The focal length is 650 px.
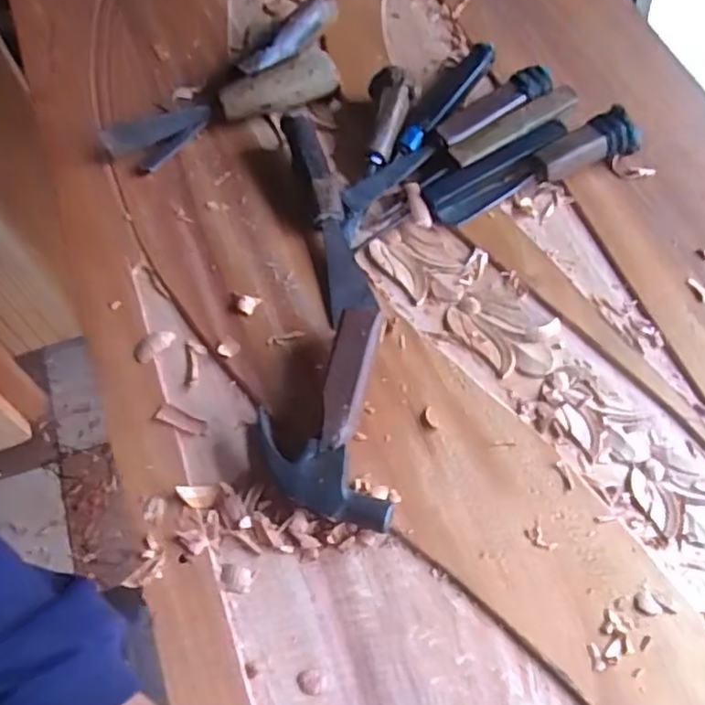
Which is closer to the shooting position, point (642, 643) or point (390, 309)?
point (642, 643)

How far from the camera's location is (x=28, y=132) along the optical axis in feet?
3.613

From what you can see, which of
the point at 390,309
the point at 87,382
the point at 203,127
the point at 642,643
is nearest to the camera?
the point at 642,643

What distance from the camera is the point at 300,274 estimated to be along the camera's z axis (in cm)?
52.3

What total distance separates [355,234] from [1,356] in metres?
1.088

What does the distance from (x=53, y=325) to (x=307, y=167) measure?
1.084m

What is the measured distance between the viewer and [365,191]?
546 mm

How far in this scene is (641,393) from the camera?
0.464 m

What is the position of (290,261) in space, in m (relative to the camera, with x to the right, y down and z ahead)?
(-0.047, -0.071, 0.527)

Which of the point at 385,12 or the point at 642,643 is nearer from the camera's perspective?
the point at 642,643

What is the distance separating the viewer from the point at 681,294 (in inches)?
19.46

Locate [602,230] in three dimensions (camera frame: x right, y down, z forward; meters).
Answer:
(0.209, -0.102, 0.528)

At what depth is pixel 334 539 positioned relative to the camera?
0.424m

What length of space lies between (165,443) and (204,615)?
0.388ft

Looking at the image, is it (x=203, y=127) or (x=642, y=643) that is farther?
(x=203, y=127)

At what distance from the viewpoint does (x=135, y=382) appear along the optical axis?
48.6 cm

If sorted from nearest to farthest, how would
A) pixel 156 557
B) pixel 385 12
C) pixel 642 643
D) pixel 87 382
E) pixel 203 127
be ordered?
pixel 642 643 < pixel 156 557 < pixel 203 127 < pixel 385 12 < pixel 87 382

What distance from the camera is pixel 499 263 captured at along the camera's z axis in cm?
51.8

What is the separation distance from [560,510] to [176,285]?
33.3 cm

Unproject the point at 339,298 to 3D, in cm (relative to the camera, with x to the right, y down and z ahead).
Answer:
(-0.8, -4.1, 51.1)

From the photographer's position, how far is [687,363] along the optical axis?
0.470 metres

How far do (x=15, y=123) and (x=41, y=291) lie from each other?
351mm

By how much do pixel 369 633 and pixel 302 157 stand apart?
1.191 feet
